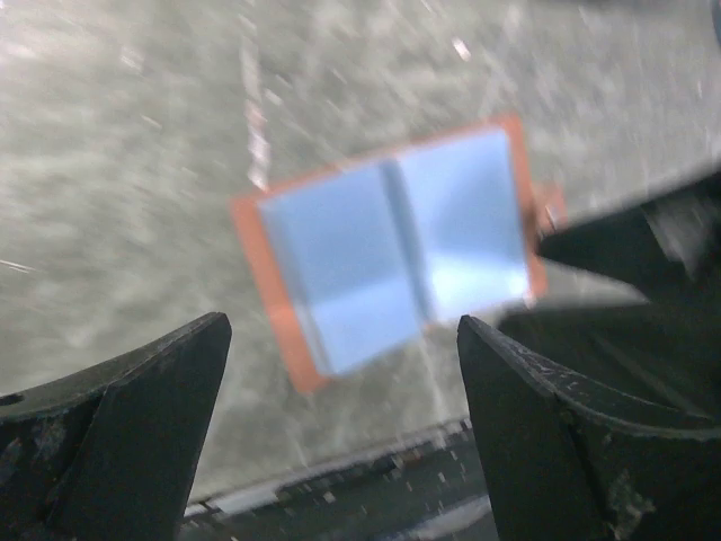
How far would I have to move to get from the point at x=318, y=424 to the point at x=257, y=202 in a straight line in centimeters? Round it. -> 12 cm
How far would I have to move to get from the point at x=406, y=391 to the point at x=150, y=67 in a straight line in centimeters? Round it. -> 21 cm
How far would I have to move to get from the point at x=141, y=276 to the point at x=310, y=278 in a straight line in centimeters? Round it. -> 8 cm
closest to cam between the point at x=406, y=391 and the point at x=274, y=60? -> the point at x=274, y=60
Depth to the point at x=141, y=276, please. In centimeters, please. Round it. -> 19 cm
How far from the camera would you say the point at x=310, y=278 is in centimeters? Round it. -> 22 cm
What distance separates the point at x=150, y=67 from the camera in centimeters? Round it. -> 18 cm
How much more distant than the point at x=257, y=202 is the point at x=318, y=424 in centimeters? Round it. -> 3 cm
